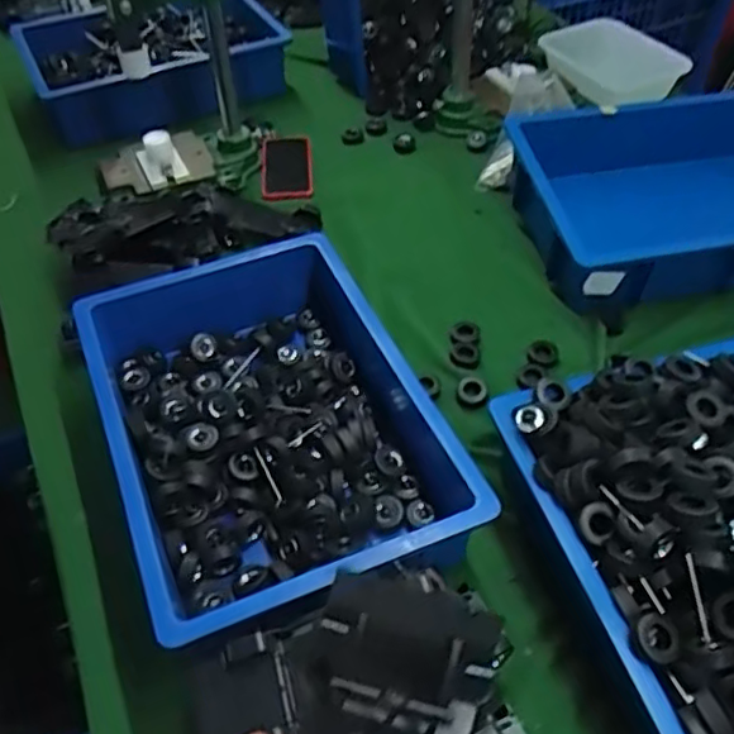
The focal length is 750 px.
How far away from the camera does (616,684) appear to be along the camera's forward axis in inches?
28.04

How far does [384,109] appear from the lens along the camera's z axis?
4.888 feet

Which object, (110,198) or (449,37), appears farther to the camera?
(449,37)

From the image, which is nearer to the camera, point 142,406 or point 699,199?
point 142,406

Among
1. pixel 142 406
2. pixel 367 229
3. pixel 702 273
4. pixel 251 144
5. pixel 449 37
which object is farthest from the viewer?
pixel 449 37

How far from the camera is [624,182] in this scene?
126.6cm

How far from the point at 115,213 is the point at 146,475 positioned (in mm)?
587

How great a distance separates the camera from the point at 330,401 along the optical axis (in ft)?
2.88

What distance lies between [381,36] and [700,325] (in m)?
0.94

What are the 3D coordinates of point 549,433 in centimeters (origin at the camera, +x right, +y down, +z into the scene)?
(17.5, 6.3, 71.9)

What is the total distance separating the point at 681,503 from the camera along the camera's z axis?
2.046 feet

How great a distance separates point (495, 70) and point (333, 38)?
0.37m

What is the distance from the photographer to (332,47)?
1.65 m

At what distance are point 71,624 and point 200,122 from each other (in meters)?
0.91

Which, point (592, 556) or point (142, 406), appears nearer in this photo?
point (592, 556)

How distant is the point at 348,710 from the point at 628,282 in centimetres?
82.1

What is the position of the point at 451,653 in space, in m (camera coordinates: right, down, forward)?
(0.035, 0.120, 0.315)

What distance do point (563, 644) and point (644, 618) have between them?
0.14 meters

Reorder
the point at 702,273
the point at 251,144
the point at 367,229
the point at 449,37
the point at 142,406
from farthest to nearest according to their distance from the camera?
the point at 449,37 → the point at 251,144 → the point at 367,229 → the point at 702,273 → the point at 142,406

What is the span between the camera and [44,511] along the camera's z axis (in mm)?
1116

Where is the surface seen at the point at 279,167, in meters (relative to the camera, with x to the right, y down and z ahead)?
(-0.158, -0.358, 1.353)

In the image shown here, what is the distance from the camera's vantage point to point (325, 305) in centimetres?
100.8

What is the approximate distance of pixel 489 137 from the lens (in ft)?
4.63
